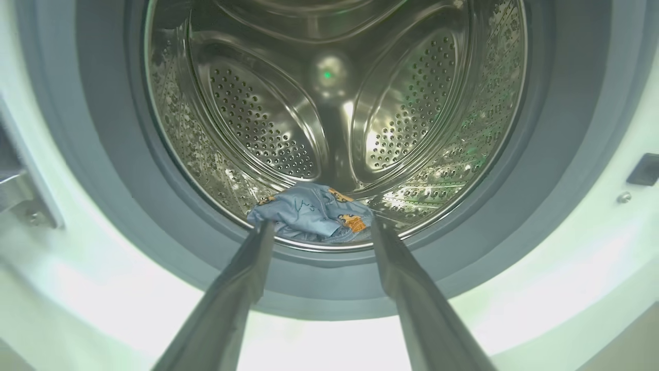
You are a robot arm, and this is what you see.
* **the surface at <559, 148> distance from lens:** 15.8 cm
* **the surface at <550, 163> depth value:** 16.4 cm
* **camera-to-surface at <514, 194> distance:** 18.6 cm
* **measured depth of the surface at <69, 260>:** 18.1 cm
* **depth reading for the surface at <194, 258>:** 18.9 cm
* **deeper of the surface at <70, 171> and the surface at <509, 350>:** The surface at <509, 350>
